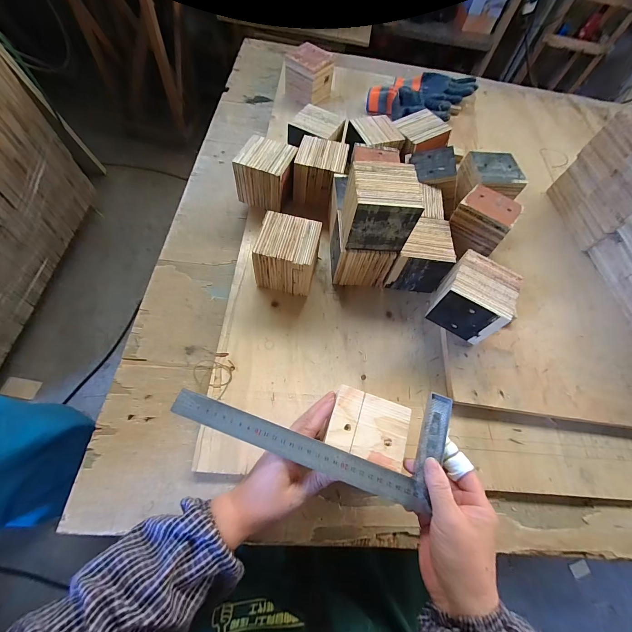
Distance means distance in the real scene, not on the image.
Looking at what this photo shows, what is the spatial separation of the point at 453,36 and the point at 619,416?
2460 mm

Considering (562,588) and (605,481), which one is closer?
(605,481)

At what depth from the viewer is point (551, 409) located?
0.44 m

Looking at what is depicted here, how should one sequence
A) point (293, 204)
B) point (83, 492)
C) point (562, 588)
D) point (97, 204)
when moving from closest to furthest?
point (83, 492) < point (293, 204) < point (562, 588) < point (97, 204)

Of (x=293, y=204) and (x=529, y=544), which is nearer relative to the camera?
(x=529, y=544)

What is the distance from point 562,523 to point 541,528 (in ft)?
0.12

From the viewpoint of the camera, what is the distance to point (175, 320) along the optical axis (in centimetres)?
49.3

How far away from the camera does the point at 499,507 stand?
407 mm

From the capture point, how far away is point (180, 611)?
26.3 centimetres

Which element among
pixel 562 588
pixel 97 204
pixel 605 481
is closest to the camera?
pixel 605 481

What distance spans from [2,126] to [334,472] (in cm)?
136.8

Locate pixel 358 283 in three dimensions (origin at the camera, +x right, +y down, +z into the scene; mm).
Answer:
(76, -58, 527)

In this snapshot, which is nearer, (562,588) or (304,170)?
(304,170)

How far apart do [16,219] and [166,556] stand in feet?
3.83

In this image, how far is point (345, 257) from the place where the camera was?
46.6 cm

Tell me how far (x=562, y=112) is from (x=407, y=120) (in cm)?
78.5

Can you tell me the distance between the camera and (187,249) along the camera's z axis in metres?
0.57

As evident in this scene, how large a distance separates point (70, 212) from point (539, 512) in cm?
166.0

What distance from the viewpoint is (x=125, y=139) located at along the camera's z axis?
5.569 ft

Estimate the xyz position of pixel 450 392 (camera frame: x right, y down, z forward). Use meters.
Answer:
(0.201, 0.115, 0.443)

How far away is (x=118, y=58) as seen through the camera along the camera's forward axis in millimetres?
1518

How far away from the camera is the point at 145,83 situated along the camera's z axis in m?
1.63

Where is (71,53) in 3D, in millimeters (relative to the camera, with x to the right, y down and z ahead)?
(-1277, -1369, 1542)
